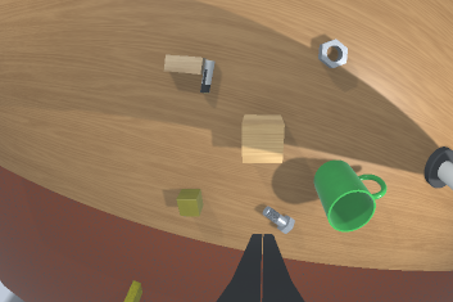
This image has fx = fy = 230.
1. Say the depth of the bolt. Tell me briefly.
41.8 centimeters or so.
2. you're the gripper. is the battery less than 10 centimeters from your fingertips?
no
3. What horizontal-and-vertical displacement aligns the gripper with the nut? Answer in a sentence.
The move is 11.2 centimeters to the right and 16.7 centimeters up.
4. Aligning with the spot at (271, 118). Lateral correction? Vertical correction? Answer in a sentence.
Move 1.0 centimeters to the right and 6.2 centimeters up to align with the spot at (271, 118).
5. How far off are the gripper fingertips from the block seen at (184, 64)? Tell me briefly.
Close to 27.2 centimeters.
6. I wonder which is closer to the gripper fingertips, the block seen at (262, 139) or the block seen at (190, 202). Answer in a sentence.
The closer one is the block seen at (262, 139).
